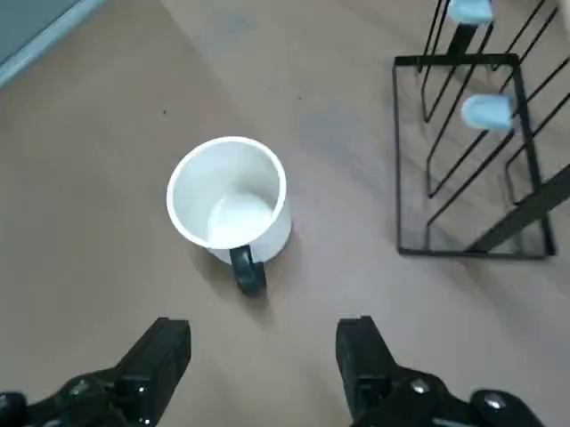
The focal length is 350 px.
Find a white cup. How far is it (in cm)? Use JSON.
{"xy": [226, 193], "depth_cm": 34.9}
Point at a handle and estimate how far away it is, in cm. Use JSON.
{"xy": [250, 273], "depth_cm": 26.2}
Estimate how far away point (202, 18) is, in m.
0.46
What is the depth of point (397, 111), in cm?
37.6
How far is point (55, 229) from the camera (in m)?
0.37
